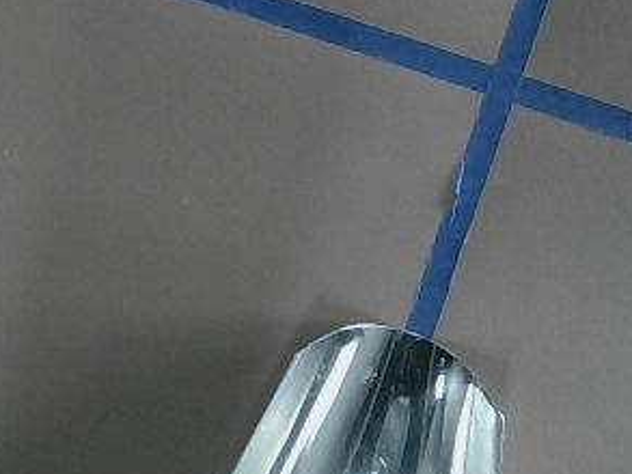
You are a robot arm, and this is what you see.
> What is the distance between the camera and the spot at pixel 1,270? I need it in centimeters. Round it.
Close to 34 cm.
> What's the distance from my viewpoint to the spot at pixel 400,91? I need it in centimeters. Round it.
I'd say 33 cm.
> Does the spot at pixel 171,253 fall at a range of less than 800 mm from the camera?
yes
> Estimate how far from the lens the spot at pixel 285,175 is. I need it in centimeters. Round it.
34 cm.
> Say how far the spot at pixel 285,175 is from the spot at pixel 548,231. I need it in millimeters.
About 90 mm apart.
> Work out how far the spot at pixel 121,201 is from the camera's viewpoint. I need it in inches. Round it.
It's roughly 13 in from the lens.
